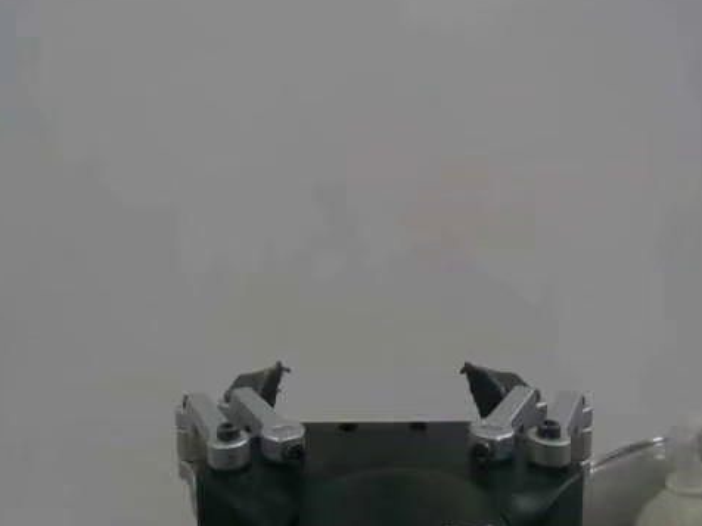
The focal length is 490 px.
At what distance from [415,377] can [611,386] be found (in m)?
0.197

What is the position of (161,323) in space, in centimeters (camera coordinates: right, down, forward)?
(-17.5, 5.6, 44.6)

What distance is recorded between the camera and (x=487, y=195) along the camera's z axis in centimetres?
44.8

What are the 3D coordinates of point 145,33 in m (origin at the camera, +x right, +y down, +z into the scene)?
(-0.184, -0.205, 0.430)

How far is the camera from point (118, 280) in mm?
442

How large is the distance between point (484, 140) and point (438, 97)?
0.187ft

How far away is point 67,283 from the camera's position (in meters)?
0.442

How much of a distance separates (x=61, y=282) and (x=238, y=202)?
17.9cm

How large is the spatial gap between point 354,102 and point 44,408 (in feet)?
1.319

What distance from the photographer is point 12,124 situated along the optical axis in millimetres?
432

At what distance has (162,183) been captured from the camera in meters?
0.438

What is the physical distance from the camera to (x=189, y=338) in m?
0.447

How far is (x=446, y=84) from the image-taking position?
431 millimetres

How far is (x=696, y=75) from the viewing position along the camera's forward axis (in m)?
0.459

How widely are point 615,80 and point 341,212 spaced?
0.288 meters

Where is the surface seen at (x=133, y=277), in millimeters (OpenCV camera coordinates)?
(-199, 14, 443)

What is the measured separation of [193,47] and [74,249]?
213 millimetres

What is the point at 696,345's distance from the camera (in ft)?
1.549
